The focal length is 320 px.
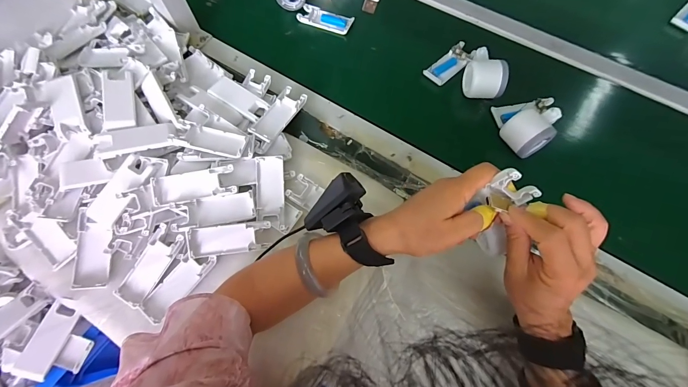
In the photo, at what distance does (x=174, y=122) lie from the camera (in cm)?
46.8

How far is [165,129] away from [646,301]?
688mm

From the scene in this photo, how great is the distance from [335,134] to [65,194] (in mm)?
389

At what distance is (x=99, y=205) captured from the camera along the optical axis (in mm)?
421

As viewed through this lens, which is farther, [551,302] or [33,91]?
[33,91]

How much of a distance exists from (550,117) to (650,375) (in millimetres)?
339

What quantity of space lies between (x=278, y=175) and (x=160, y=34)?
1.126 ft

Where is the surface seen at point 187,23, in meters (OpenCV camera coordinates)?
(-0.277, -0.301, 0.565)

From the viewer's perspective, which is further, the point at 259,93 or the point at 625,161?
the point at 625,161

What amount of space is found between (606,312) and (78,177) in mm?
702

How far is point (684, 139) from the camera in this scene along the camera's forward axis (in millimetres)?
661

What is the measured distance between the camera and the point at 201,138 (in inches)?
17.90

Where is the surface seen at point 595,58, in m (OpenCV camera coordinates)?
(0.437, -0.234, 0.554)

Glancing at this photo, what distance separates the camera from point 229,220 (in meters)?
0.430

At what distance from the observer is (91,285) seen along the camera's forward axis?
16.27 inches

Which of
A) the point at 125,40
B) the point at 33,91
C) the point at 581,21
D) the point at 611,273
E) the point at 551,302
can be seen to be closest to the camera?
the point at 551,302

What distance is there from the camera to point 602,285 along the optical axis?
408 millimetres

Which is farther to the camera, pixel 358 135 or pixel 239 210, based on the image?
pixel 358 135

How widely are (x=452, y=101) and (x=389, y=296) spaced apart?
1.158 feet

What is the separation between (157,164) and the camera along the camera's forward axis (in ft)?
1.442

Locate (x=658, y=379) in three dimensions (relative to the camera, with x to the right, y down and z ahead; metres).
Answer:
(0.359, 0.212, 0.364)

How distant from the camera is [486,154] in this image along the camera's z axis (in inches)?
21.03

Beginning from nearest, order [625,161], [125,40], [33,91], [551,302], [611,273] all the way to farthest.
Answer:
[551,302] → [611,273] → [33,91] → [125,40] → [625,161]
